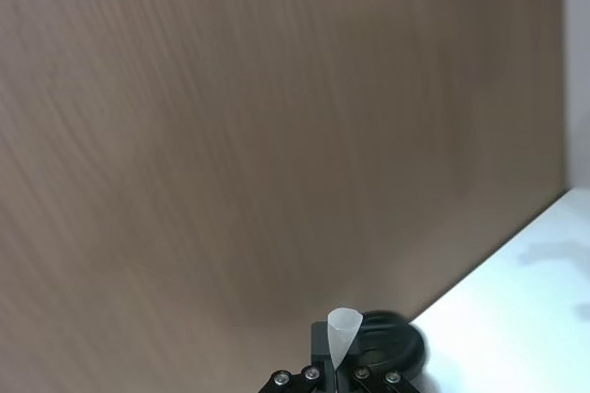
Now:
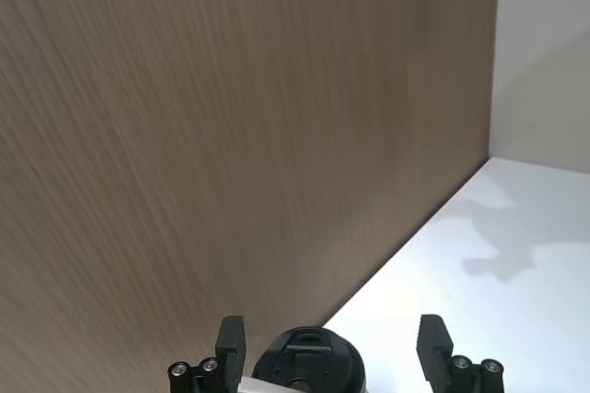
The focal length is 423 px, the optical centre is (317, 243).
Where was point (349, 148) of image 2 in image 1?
[420, 171]
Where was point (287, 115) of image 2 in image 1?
[365, 140]
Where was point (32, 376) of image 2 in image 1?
[165, 324]
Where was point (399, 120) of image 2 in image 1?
[468, 149]
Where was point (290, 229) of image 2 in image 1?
[366, 237]
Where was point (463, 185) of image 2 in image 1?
[540, 216]
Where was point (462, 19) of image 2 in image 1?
[528, 61]
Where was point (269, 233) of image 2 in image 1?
[348, 239]
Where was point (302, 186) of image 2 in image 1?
[377, 201]
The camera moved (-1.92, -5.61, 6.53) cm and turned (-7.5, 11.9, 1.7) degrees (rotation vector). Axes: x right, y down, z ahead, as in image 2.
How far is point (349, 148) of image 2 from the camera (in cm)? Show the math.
In image 1: (420, 171)
Lens distortion: small
With the camera's turn undone = (420, 171) rotated by (7.5, -11.9, -1.7) degrees = (329, 113)
Shift in y = 113 - 148 = -35 px
Pixels from centre = 113 - 243 = -130 px
Depth = (focal length * move down - pixels from centre * move ahead) / shift = (423 * (-5.61) - (-130) * 6.53) / (-35) = (-2373.03 - (-848.9)) / (-35) = -1524.13 / (-35) = 43.5 cm
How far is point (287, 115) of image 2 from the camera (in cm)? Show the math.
In image 1: (365, 140)
Lens distortion: small
With the camera's turn undone = (365, 140) rotated by (7.5, -11.9, -1.7) degrees = (273, 79)
Shift in y = 79 - 115 = -36 px
Pixels from centre = 79 - 243 = -164 px
Depth = (focal length * move down - pixels from centre * move ahead) / shift = (423 * (-5.61) - (-164) * 6.53) / (-36) = (-2373.03 - (-1070.92)) / (-36) = -1302.11 / (-36) = 36.2 cm
